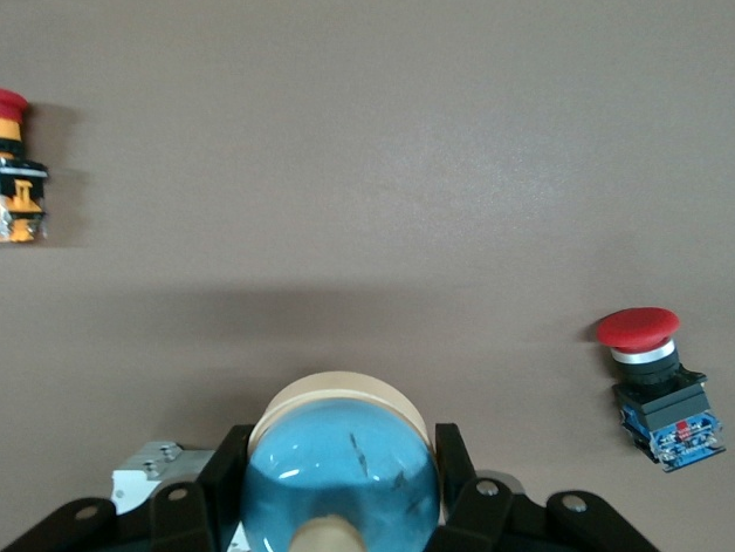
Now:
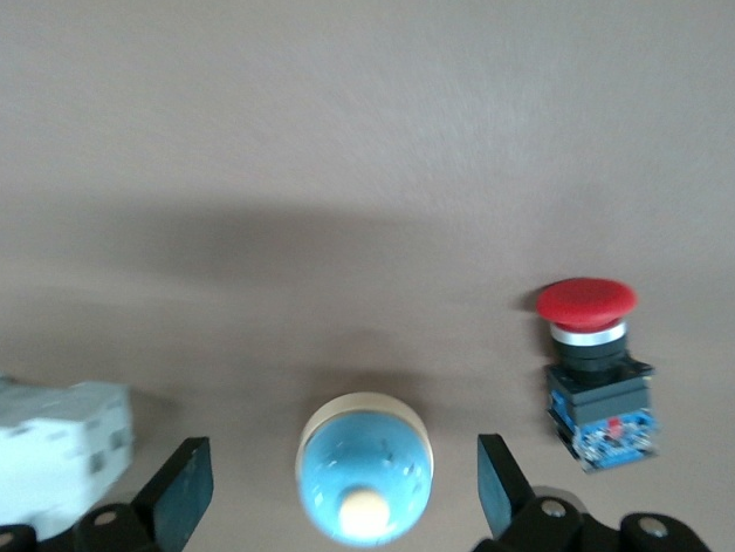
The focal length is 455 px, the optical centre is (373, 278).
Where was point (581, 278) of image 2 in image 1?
[629, 309]
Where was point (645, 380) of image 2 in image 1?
[700, 386]
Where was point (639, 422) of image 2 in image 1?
[703, 423]
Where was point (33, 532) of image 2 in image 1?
on the gripper
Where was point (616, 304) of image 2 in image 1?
[662, 325]
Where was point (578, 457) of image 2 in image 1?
[657, 460]
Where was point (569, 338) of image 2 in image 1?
[628, 358]
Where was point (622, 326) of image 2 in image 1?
[671, 343]
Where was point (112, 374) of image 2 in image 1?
hidden
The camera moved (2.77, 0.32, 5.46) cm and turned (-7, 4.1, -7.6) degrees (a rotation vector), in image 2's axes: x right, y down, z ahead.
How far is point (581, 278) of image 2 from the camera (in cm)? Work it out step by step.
Same point in image 1: (629, 309)
Lens distortion: small
Without the rotation = (629, 309) rotated by (7, -4.1, 7.6) degrees = (584, 283)
Disparity in y = 283 − 278 = 5 px, too small to triangulate
Estimated depth ≈ 20.4 cm
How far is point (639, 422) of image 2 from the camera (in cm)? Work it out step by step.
Same point in image 1: (703, 423)
Lens distortion: small
Without the rotation = (703, 423) rotated by (7, -4.1, 7.6) degrees = (629, 395)
Disparity in y = 395 − 422 = -27 px
Pixels from centre = 395 − 278 = 117 px
Depth = (focal length × move down − pixels from centre × move ahead) ÷ disparity = (455 × 0.32 − 117 × 5.46) ÷ (-27) = (145.6 − 638.82) ÷ (-27) = -493.22 ÷ (-27) = 18.3 cm
